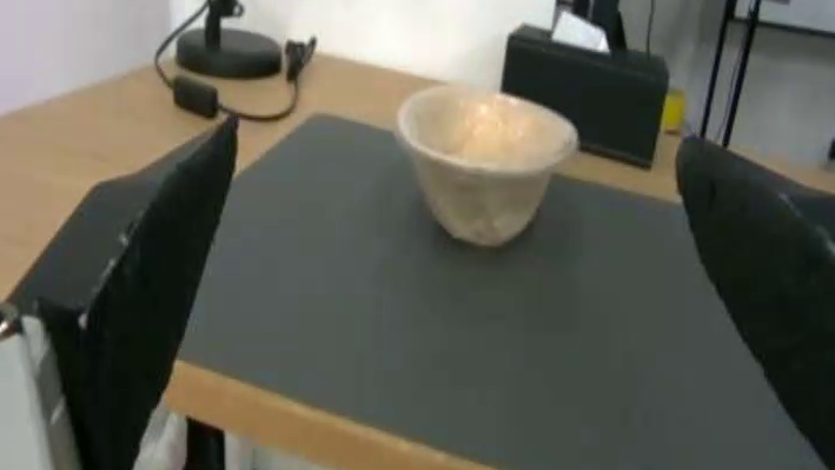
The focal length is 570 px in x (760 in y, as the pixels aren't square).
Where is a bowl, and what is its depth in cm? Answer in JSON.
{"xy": [476, 133], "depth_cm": 56.6}
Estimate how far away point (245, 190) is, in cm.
49.6
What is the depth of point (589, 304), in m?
0.428
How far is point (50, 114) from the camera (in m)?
0.572
